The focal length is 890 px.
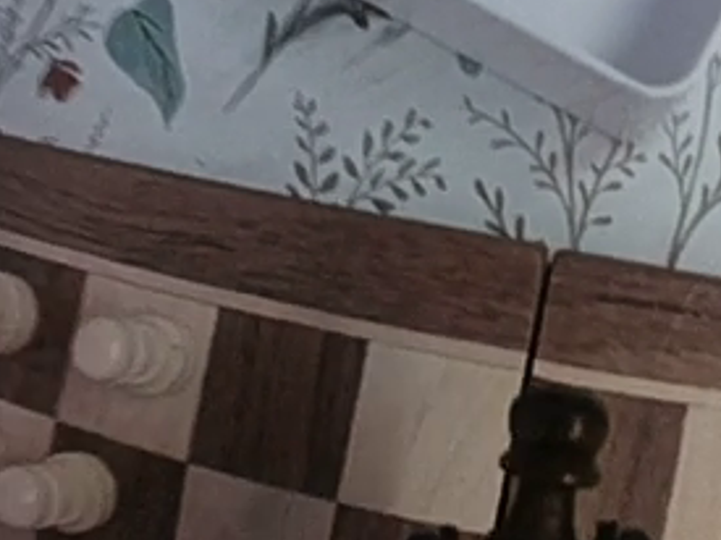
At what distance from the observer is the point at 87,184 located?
0.589 ft

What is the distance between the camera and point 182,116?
0.205m

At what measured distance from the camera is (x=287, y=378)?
16.6cm

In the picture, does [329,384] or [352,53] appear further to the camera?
[352,53]

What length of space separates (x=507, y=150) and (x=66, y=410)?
107mm

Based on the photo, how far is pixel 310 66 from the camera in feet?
0.659

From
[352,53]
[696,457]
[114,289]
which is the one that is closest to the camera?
[696,457]

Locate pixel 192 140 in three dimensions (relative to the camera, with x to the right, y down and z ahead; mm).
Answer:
(-39, -29, 204)

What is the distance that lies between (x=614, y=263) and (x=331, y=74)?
8.0 centimetres

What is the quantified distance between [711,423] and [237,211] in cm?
9.7

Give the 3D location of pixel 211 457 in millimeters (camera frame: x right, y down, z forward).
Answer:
(-29, 36, 167)

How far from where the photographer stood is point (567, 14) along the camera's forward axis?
0.190 meters

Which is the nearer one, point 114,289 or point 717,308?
point 717,308

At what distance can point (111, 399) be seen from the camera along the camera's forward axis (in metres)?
0.173

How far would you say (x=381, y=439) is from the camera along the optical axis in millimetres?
162

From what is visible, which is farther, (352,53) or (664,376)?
(352,53)

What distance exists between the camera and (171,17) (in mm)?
209

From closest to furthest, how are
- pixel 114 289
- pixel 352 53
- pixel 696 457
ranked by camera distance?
pixel 696 457
pixel 114 289
pixel 352 53

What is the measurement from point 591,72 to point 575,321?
0.148ft

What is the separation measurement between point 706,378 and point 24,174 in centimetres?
14.3

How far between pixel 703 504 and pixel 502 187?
0.079 m

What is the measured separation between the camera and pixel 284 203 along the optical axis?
0.563 feet

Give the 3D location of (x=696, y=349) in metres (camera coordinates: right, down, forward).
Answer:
(0.060, 0.016, 0.153)
